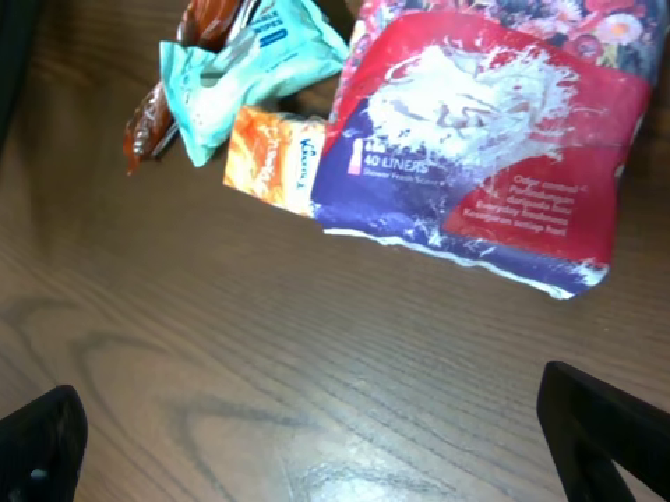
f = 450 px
| distance between the orange sachet at (272, 158) and the teal packet at (253, 70) | 5.5 cm. |
| range to the teal packet at (253, 70) | 26.3 cm. |
| farther target (the point at (344, 244), the point at (124, 382)) | The point at (124, 382). |
| depth at the orange sachet at (272, 158) | 25.6 cm. |
| camera-to-point at (412, 407) distance | 24.6 cm. |
| the point at (94, 417) or the point at (27, 138) in front | The point at (94, 417). |
| farther from camera (the point at (102, 267) vs the point at (591, 172)) | The point at (102, 267). |
